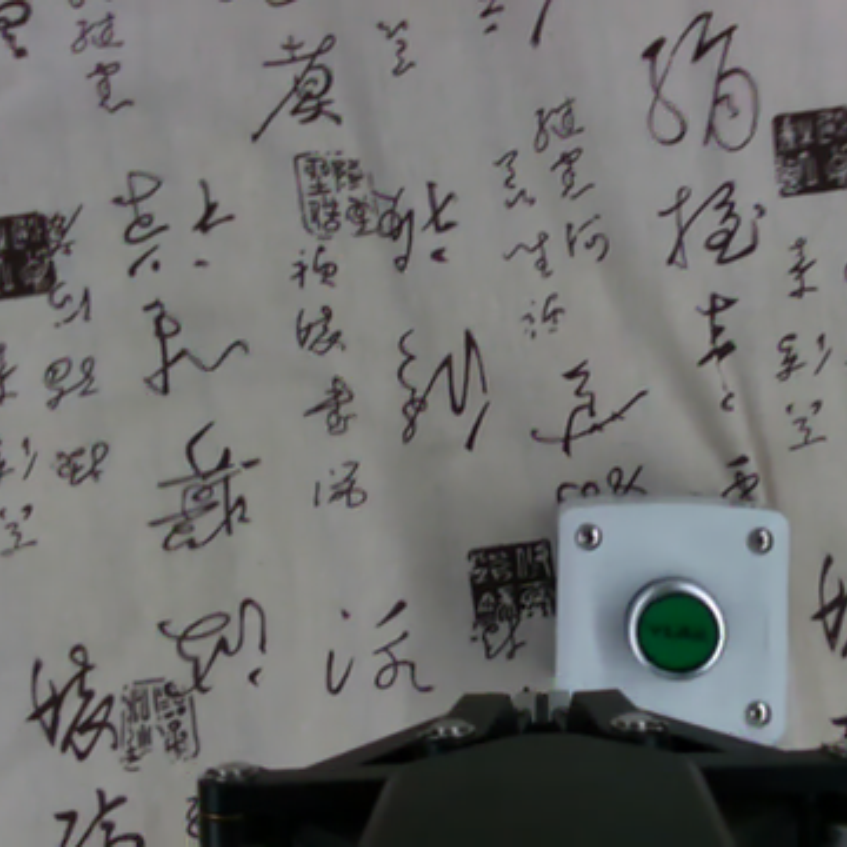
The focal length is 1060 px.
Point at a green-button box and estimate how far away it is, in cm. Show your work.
Position in the image: (678, 636)
Edges: (636, 632), (721, 632)
Apparent size = 721 - 636 = 85 px
Real size: about 2.5 cm
Depth = focal length * real size / apparent size = 1060 * 2.5 / 85 = 31.2 cm
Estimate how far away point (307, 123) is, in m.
0.392
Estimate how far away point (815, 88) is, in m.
0.392
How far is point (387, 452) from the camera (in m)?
0.393
